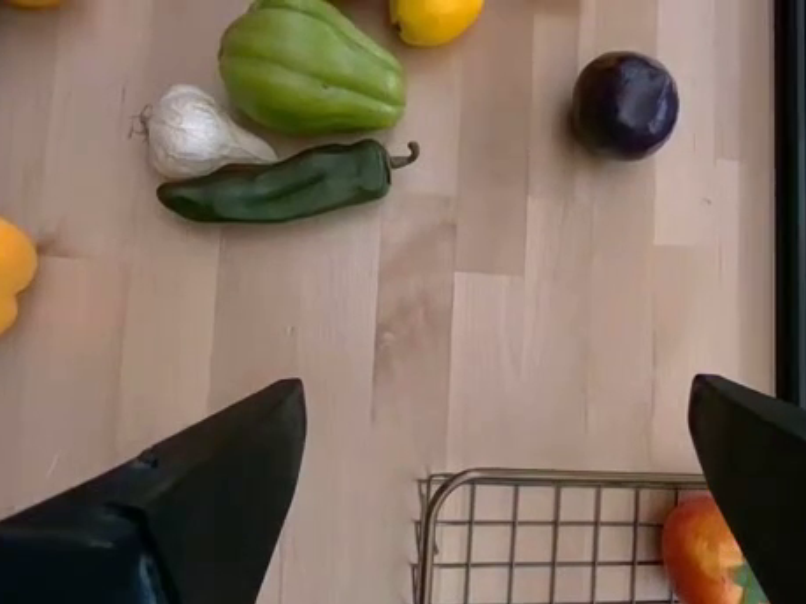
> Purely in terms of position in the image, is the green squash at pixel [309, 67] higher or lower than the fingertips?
Higher.
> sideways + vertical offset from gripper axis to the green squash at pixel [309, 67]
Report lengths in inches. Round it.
3in left and 3in up.
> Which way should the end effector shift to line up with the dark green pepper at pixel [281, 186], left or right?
Left.
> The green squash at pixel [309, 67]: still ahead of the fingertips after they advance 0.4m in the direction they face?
Nope.
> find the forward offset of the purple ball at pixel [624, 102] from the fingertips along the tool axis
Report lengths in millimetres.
Approximately 275mm.
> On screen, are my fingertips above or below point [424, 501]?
Above.
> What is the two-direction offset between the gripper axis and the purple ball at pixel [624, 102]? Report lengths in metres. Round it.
0.10m right and 0.06m up.
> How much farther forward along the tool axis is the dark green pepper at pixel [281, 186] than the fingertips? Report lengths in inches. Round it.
Approximately 9in.
